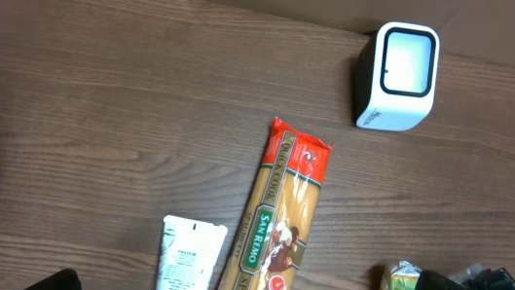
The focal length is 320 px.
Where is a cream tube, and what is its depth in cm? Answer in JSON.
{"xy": [193, 238], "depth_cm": 36.9}
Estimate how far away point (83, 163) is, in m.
0.391
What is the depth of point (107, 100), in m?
0.416
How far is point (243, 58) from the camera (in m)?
0.462
